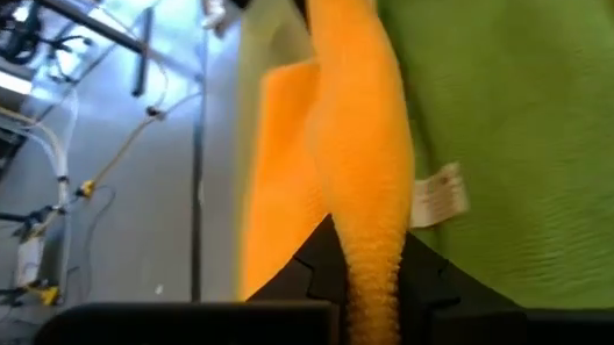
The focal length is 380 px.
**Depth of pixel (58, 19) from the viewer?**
About 3.54m.

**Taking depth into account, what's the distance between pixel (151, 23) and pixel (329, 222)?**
About 3.12m.

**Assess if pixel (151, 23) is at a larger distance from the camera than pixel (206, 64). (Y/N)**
Y.

